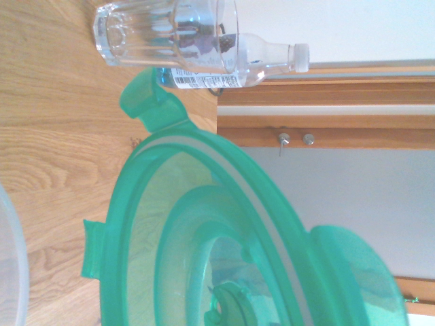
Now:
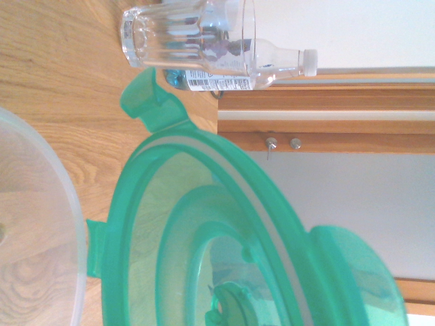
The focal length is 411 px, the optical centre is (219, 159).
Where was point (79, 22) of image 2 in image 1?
[41, 19]
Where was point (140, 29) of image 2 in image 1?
[116, 26]
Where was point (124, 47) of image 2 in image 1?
[98, 45]
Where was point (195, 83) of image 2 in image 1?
[182, 80]
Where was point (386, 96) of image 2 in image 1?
[402, 89]
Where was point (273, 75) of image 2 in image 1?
[262, 72]
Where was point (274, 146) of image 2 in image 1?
[286, 142]
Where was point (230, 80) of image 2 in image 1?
[217, 77]
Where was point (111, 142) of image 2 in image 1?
[84, 145]
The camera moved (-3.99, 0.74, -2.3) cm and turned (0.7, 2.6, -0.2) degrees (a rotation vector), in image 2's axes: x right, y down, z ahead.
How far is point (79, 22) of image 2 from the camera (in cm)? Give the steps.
In image 1: (41, 19)
Lens distortion: small
Without the rotation = (41, 19) rotated by (-0.7, -2.6, 0.2) degrees = (20, 21)
Disparity in x = 20 - 79 = -59 px
Pixels from centre = 20 - 219 = -199 px
Depth = (focal length × move right - pixels from centre × move ahead) / disparity = (411 × (-3.99) - (-199) × (-2.3)) / (-59) = (-1639.89 - 457.7) / (-59) = -2097.59 / (-59) = 35.6 cm
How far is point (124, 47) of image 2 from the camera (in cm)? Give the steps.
In image 1: (98, 45)
Lens distortion: small
Without the rotation = (98, 45) rotated by (-0.7, -2.6, 0.2) degrees = (78, 48)
Disparity in x = 78 - 124 = -46 px
Pixels from centre = 78 - 219 = -141 px
Depth = (focal length × move right - pixels from centre × move ahead) / disparity = (411 × (-3.99) - (-141) × (-2.3)) / (-46) = (-1639.89 - 324.3) / (-46) = -1964.19 / (-46) = 42.7 cm
